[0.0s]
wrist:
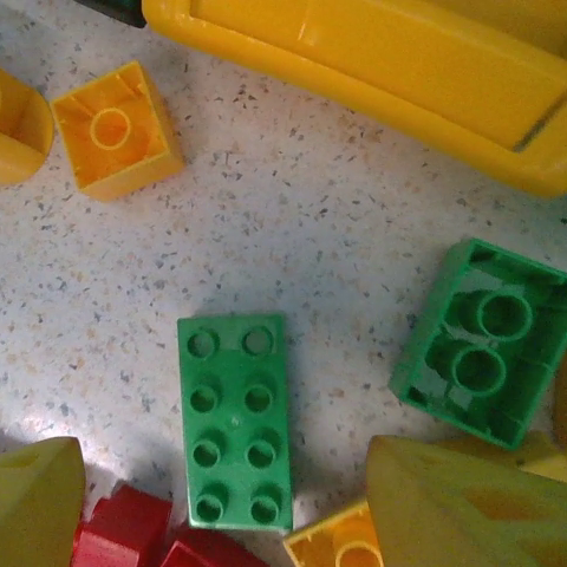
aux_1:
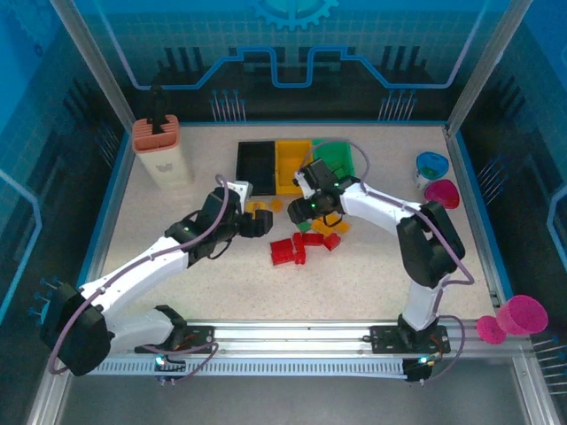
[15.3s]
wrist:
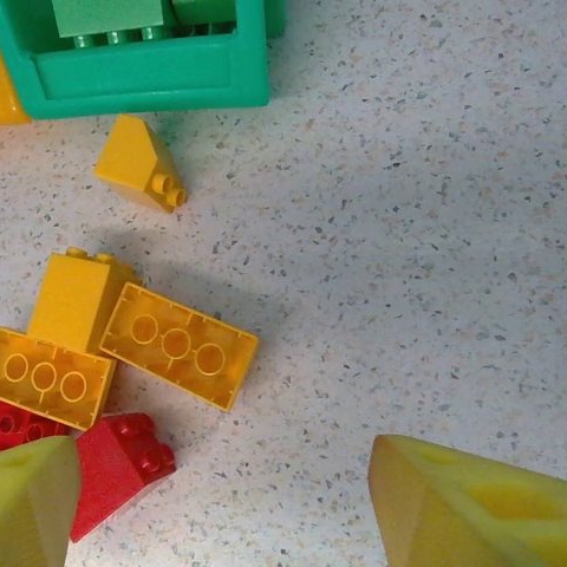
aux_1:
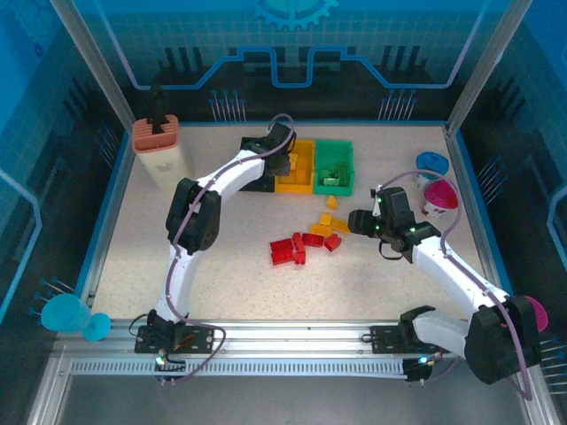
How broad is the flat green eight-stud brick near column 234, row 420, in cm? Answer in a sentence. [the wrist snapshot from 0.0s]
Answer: Edge to edge, the flat green eight-stud brick near column 234, row 420 spans 3.1 centimeters.
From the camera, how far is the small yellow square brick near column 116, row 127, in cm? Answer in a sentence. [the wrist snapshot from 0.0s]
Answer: The camera is separated from the small yellow square brick near column 116, row 127 by 14.6 centimeters.
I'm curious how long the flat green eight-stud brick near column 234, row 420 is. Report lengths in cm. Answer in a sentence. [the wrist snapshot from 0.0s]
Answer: The length of the flat green eight-stud brick near column 234, row 420 is about 6.4 centimeters.
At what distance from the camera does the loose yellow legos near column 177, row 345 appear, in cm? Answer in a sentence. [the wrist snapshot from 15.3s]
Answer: The loose yellow legos near column 177, row 345 lies at roughly 19.2 centimeters from the camera.
